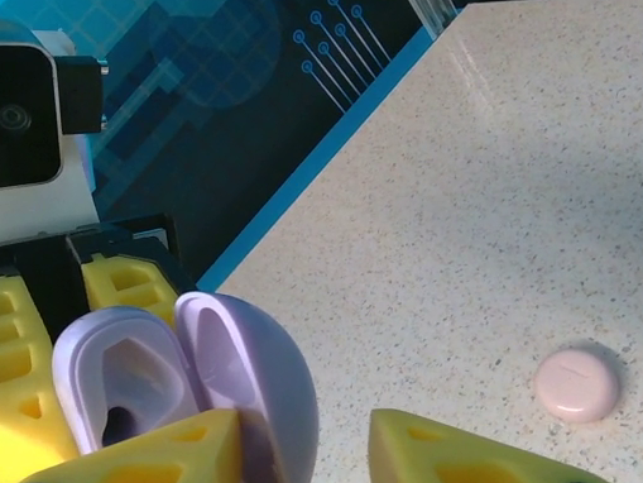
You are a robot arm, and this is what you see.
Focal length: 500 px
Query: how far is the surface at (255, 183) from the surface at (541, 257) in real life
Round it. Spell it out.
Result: eighteen inches
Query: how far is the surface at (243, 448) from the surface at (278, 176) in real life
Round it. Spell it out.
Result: twenty-seven inches
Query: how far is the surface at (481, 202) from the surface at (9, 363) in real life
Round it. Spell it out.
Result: eighteen inches
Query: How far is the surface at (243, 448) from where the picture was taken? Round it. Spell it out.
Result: four inches
